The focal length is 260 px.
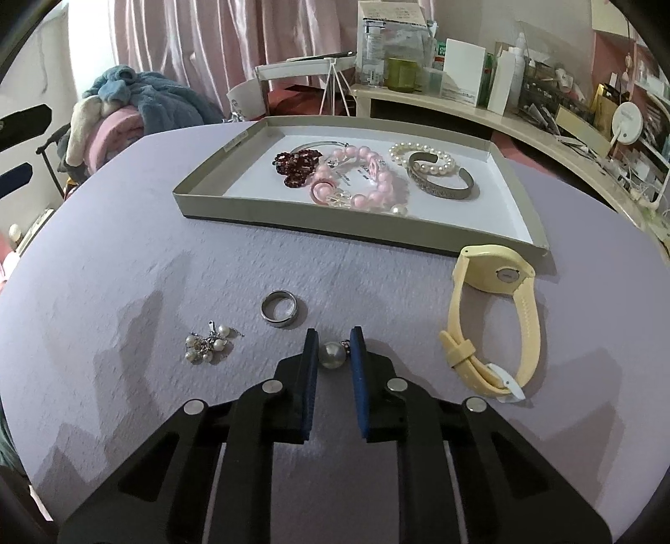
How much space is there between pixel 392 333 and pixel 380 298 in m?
0.023

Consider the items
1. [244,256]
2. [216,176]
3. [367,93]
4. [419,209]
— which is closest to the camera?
[244,256]

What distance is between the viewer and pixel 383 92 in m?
0.517

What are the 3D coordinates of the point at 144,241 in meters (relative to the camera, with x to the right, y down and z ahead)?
(-0.172, -0.028, 0.187)

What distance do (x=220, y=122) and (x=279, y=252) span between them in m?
1.153

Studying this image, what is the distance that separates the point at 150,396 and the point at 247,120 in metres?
0.671

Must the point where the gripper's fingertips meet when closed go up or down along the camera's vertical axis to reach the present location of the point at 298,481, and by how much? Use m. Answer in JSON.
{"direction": "down", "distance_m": 0.055}

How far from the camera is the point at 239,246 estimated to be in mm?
175

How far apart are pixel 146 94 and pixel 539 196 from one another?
46.62 inches

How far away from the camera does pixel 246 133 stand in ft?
0.862

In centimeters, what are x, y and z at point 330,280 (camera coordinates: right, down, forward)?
(-0.3, 0.5, 15.4)

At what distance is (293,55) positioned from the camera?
2.414 ft

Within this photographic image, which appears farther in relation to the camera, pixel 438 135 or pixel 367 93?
pixel 367 93

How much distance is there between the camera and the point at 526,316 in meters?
0.110

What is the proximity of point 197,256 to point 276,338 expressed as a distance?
0.093 meters

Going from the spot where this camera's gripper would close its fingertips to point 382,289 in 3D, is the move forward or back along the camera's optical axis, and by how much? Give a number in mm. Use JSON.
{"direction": "forward", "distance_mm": 20}

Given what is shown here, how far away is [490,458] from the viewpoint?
4.1 cm

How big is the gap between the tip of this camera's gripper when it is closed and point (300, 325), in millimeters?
22

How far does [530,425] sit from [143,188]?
43.4 cm

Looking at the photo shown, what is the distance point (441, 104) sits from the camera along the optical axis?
0.495 metres

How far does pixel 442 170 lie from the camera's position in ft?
0.747

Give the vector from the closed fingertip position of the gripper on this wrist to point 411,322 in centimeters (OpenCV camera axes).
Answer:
(4.1, -0.9, 0.5)

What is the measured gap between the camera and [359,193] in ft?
0.682

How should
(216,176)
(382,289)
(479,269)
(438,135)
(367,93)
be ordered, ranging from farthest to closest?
(367,93) > (438,135) > (216,176) > (382,289) > (479,269)

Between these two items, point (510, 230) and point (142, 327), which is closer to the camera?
point (142, 327)

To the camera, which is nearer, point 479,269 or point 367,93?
point 479,269

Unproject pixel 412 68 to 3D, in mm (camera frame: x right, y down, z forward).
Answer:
(195, -511, 474)
